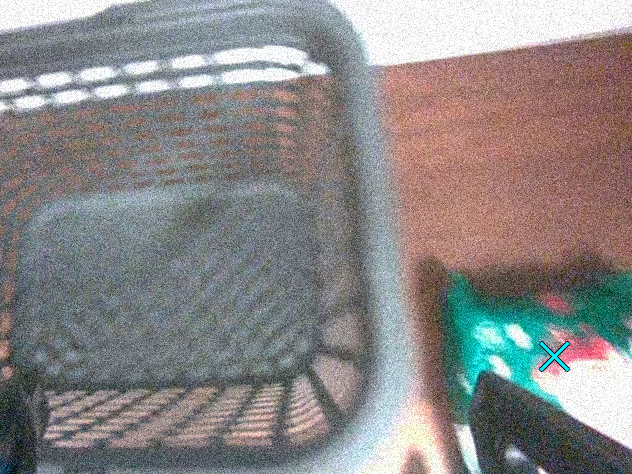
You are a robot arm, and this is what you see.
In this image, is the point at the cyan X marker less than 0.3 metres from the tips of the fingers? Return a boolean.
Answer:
False
